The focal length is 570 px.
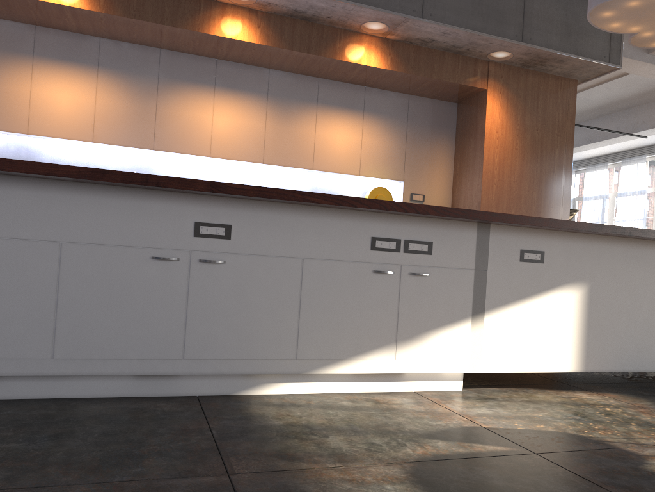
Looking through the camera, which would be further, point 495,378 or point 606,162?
point 606,162

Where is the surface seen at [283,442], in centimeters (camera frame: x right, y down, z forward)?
(-24, 65, 199)

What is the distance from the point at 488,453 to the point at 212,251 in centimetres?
143

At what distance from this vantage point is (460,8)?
4.83 meters

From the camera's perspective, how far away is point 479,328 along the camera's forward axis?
304 centimetres

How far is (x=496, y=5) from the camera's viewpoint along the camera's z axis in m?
4.96

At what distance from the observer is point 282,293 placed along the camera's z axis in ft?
8.74

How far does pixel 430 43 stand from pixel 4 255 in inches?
161

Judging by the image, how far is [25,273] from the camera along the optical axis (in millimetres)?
2292

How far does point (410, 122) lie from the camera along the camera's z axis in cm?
583

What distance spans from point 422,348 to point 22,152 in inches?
155

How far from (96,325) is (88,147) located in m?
3.15

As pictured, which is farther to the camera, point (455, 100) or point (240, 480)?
point (455, 100)

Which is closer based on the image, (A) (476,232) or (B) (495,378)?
(A) (476,232)

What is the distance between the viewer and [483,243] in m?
3.05

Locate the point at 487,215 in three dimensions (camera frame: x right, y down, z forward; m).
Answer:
(0.70, -0.22, 2.92)

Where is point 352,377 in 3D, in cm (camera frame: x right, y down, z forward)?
(1, 60, 285)

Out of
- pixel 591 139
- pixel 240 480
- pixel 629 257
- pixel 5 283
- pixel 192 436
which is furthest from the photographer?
pixel 591 139

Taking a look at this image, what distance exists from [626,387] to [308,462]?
2470 millimetres

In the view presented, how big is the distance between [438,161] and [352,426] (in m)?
4.17

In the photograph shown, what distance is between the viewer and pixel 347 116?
5.59m

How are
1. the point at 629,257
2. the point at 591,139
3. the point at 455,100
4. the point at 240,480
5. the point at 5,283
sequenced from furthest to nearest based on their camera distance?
the point at 591,139
the point at 455,100
the point at 629,257
the point at 5,283
the point at 240,480

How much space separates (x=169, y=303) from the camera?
2.49 metres
